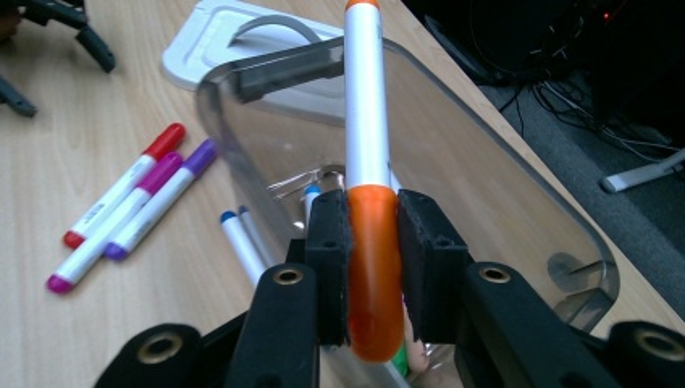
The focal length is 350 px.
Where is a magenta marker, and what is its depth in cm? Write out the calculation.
Pixel: (79, 262)
Edges: (54, 290), (175, 154)
Apparent span = √((175 - 54)² + (290 - 154)²) = 182 px
Real span ≈ 13.1 cm
Depth = focal length · real span / apparent span = 350 · 13.1 / 182 = 25.2 cm
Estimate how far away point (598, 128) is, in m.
1.55
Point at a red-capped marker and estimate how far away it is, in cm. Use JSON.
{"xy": [170, 138], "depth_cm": 31.4}
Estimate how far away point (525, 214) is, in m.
0.24
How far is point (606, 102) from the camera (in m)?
1.55
